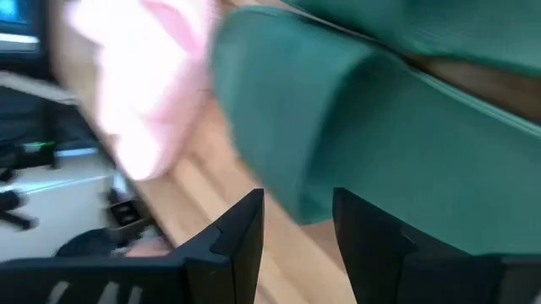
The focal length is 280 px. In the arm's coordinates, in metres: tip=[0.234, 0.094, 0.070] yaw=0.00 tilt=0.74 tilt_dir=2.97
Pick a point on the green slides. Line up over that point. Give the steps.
Green slides: at (379, 102)
Spot straight below the gripper: (370, 164)
Error right in the image: about 0.002 m
Error up in the image: about 0.036 m
Image right, in the arm's axes = (cos(yaw), sin(yaw)) = (cos(0.00), sin(0.00)) = (1.000, 0.000)
Image up, in the arm's axes = (-sin(yaw), cos(yaw)) = (0.000, 1.000)
Move = error right * image right + error up * image up = 0.002 * (1.000, 0.000) + 0.036 * (0.000, 1.000) = (0.002, 0.036) m
Goal = tip + move = (0.234, 0.094) + (0.002, 0.036) = (0.236, 0.130) m
Length of the move = sqrt(0.002^2 + 0.036^2) = 0.036 m
Lined up before the move (within 0.02 m)? 0.036 >= 0.02, so no
